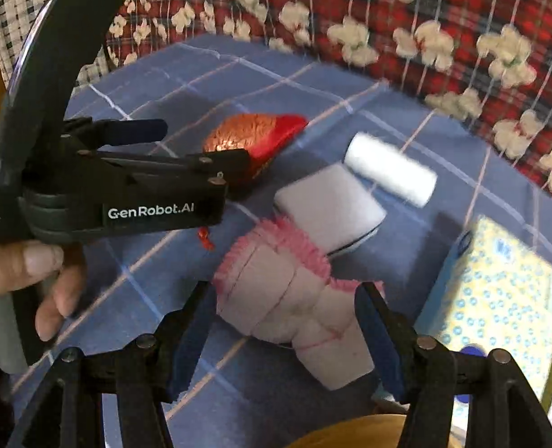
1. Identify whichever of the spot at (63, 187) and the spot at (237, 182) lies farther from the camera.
The spot at (237, 182)
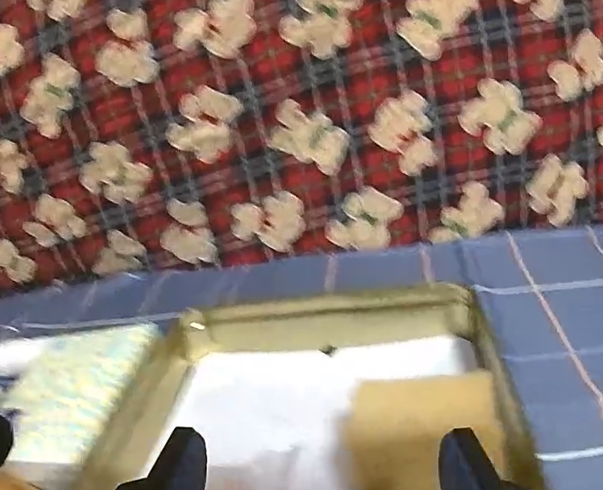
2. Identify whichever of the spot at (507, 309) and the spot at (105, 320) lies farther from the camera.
The spot at (105, 320)
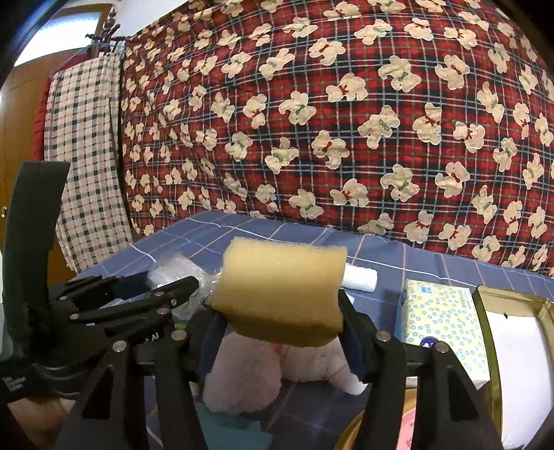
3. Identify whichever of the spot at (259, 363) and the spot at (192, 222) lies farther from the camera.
The spot at (192, 222)
